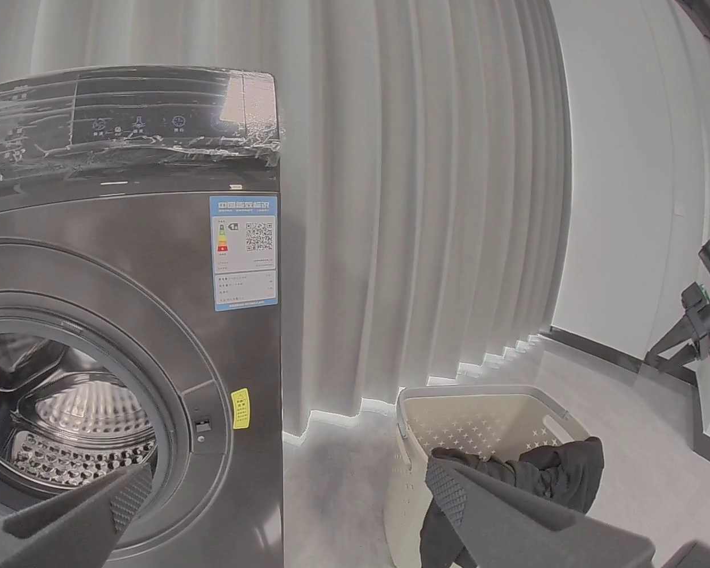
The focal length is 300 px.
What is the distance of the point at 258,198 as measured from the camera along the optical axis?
10.44 inches

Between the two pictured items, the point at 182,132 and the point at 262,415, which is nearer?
the point at 182,132

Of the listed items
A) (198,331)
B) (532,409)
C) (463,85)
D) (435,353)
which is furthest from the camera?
(435,353)

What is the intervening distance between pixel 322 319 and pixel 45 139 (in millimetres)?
840

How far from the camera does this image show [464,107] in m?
1.031

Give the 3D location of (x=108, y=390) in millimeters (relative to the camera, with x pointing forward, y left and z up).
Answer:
(430, 483, -208)

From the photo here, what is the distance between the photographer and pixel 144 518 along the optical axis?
24.8 cm

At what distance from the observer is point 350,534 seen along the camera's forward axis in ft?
1.835

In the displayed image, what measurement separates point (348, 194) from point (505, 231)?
2.787 ft

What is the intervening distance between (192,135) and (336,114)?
69.4cm

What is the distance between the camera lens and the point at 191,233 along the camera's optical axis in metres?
0.234

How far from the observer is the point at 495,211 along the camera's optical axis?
129.3cm

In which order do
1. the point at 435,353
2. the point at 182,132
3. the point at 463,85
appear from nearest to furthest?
the point at 182,132, the point at 463,85, the point at 435,353

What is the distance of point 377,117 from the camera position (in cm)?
80.1

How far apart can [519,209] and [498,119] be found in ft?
1.442

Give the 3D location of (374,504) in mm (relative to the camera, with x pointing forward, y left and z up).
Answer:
(659, -78, -570)

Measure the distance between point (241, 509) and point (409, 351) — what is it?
0.926 m

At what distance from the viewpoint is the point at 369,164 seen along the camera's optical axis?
0.832 metres

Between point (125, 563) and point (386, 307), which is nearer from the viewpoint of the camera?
point (125, 563)

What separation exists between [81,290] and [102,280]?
24 millimetres

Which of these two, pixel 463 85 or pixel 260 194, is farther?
pixel 463 85

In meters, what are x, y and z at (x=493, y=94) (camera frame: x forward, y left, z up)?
(1.121, -0.610, 0.788)

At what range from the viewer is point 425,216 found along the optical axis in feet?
3.412
